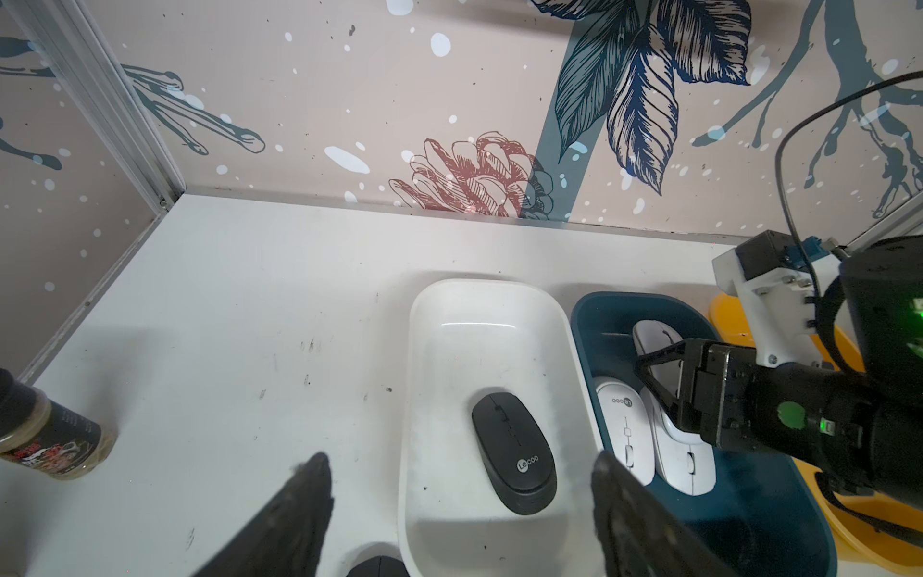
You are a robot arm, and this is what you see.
open gripper how much for the black mouse at (514, 447)? Answer in inches. Answer in JSON.
Answer:
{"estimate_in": 2.3}
Work out how far the black mouse at (514, 447) is from the camera's viewpoint. Answer in inches. Answer in JSON.
Answer:
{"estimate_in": 11.3}
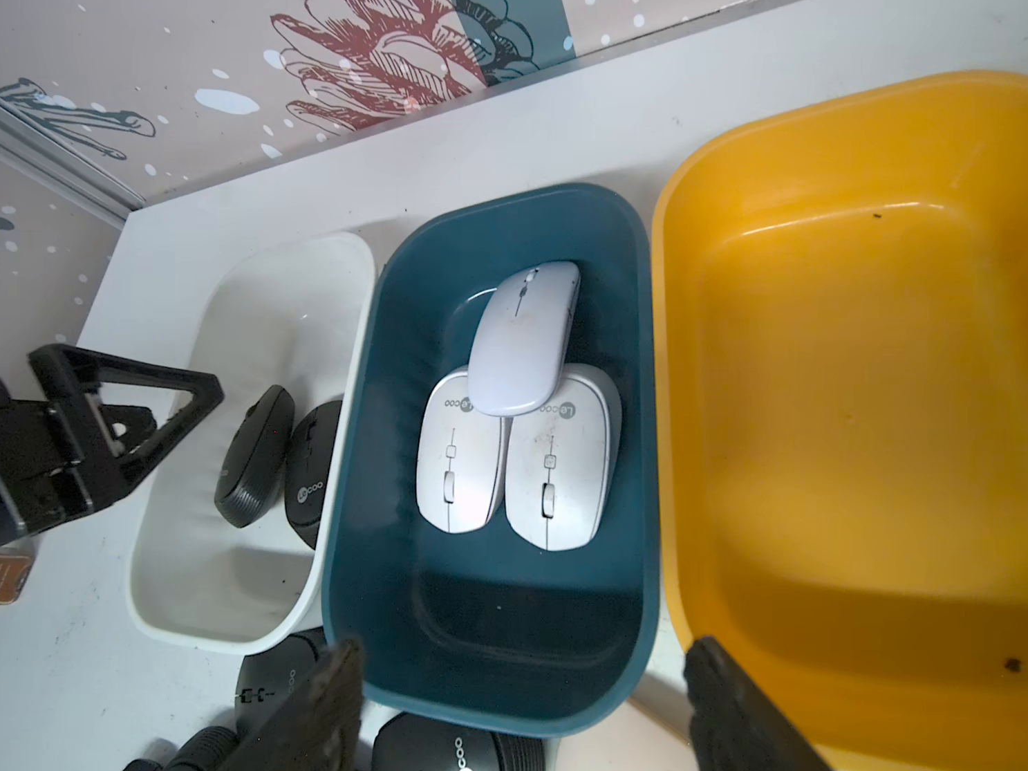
open gripper how much for the white mouse at (563, 437)? Answer in inches. Answer in JSON.
Answer:
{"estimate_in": 2.3}
Work out how far the yellow bin at (923, 295) is from the camera's viewpoint. Answer in inches. Answer in JSON.
Answer:
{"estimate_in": 9.1}
